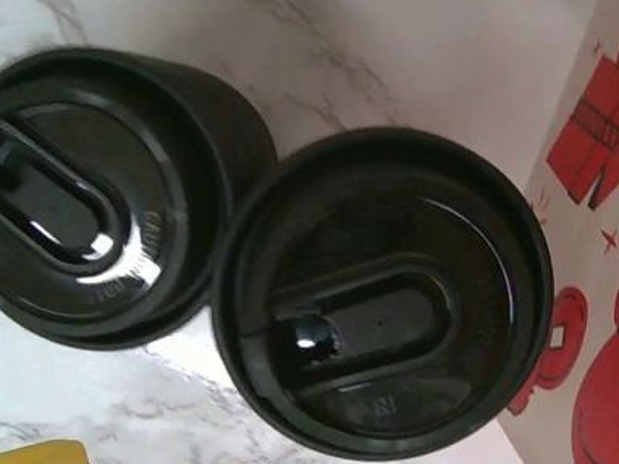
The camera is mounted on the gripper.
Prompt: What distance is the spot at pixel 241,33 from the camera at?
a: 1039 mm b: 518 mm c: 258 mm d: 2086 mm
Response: c

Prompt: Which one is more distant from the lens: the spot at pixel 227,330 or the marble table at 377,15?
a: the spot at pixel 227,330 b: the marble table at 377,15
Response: b

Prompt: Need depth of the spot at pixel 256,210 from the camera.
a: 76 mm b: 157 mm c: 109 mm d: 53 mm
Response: b

